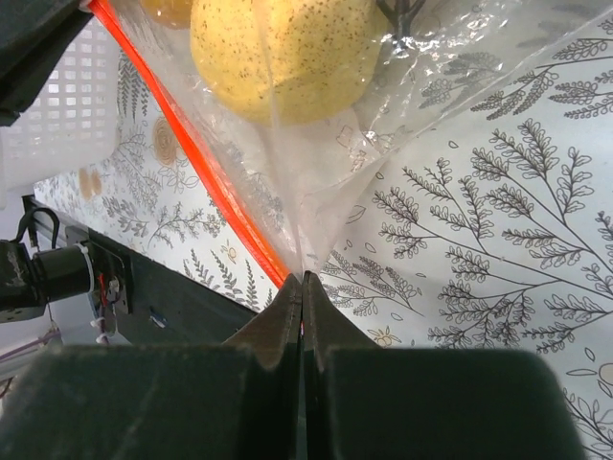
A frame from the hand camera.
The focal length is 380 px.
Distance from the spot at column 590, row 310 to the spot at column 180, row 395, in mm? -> 152 millimetres
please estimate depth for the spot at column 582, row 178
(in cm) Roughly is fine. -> 13 centimetres
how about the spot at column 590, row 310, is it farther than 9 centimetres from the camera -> yep
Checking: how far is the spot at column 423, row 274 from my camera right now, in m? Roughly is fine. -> 0.17 metres
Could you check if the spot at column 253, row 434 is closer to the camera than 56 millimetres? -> yep
